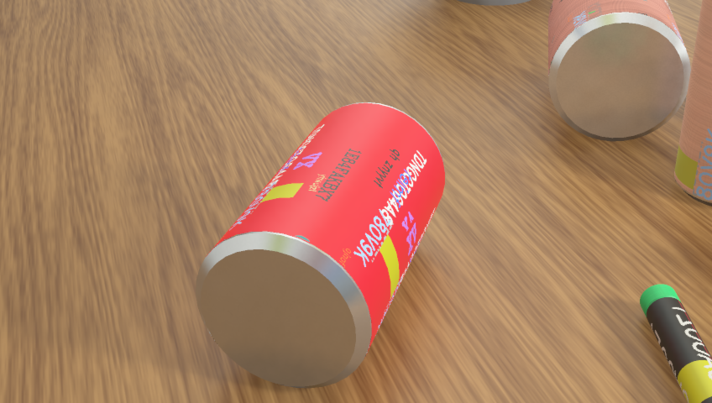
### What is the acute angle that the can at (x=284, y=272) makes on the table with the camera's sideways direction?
approximately 72 degrees

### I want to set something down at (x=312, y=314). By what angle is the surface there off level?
approximately 90 degrees

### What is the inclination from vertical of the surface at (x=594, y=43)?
approximately 0 degrees

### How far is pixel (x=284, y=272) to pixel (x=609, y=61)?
approximately 256 millimetres

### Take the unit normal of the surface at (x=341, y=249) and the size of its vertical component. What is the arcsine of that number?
approximately 50 degrees

